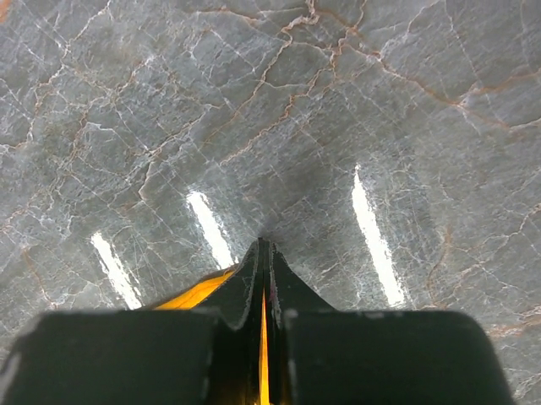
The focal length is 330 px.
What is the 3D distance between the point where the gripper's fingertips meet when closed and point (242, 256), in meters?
0.013

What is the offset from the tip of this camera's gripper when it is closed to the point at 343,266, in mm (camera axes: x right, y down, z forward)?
(36, 8, 1)

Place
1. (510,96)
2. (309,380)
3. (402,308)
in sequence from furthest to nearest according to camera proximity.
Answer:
1. (402,308)
2. (510,96)
3. (309,380)

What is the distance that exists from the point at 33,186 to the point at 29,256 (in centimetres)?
3.9

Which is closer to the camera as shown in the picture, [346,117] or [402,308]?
[346,117]

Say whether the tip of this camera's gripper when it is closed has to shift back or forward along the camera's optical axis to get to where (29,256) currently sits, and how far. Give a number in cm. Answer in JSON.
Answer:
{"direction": "forward", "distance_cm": 2.3}

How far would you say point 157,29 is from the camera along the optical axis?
0.431 feet

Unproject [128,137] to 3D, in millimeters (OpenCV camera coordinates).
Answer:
(-62, -29, 146)

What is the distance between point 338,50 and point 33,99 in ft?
0.440

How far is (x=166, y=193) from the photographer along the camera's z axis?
15.1cm

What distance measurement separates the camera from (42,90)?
14.5 centimetres

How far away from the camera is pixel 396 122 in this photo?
130 millimetres

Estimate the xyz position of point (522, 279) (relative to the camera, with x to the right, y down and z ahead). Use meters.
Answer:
(0.110, 0.033, 0.141)

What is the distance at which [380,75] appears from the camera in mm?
126

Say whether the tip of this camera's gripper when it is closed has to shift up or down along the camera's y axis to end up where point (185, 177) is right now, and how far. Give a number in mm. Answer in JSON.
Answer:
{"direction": "up", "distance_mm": 32}

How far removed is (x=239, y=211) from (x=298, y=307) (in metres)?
0.077

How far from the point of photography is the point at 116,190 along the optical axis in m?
0.154

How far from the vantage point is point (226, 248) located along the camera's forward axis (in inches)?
6.11

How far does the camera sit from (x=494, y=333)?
0.150 metres

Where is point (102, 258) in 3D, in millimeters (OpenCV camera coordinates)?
(-84, 28, 166)

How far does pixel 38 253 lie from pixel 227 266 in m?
0.101

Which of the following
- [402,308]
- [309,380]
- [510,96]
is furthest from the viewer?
[402,308]

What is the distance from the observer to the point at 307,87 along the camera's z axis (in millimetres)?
130

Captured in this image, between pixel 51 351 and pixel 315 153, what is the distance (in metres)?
0.119

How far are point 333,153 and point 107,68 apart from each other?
101 millimetres

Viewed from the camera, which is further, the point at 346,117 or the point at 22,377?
the point at 346,117
